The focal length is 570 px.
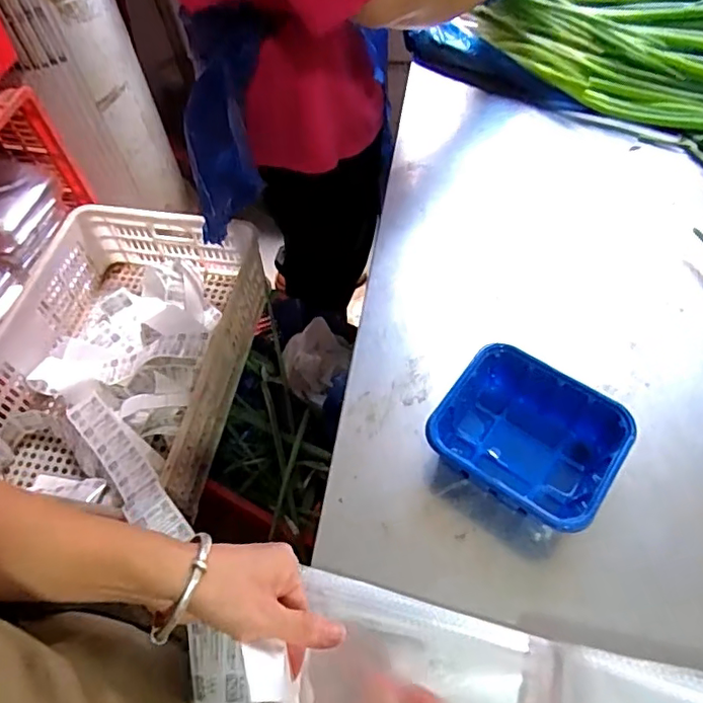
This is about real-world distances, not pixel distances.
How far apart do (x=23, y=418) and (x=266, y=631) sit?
35.11 inches

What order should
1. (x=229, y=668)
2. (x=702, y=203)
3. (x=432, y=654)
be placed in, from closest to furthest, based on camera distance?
(x=229, y=668) < (x=432, y=654) < (x=702, y=203)

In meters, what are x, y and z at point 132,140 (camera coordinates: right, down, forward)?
(-0.585, -0.563, 1.525)

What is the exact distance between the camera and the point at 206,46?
742 millimetres

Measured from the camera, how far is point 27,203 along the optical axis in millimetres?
1236

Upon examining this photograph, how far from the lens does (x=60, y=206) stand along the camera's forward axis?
1381 millimetres

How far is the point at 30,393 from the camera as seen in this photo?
108.4cm

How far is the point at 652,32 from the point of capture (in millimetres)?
748

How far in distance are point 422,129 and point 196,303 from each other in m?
0.64

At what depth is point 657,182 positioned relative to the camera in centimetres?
68.0

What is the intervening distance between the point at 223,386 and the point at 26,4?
87.3 centimetres

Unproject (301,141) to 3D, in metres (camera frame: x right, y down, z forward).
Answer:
(-0.072, -0.300, 0.816)

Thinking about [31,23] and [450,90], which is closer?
[450,90]

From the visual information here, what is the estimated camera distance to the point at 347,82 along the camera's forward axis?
29.42 inches

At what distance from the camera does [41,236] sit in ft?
4.26

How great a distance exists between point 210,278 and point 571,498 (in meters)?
0.99

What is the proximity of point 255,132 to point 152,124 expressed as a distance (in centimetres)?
93.3

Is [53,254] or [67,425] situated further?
[53,254]

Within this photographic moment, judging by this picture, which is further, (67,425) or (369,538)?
(67,425)

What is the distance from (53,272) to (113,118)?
0.47m

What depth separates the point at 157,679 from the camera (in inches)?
15.44

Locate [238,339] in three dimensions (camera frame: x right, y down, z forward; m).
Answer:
(-0.220, -0.023, 1.116)

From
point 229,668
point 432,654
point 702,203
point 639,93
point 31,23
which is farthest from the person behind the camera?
point 31,23
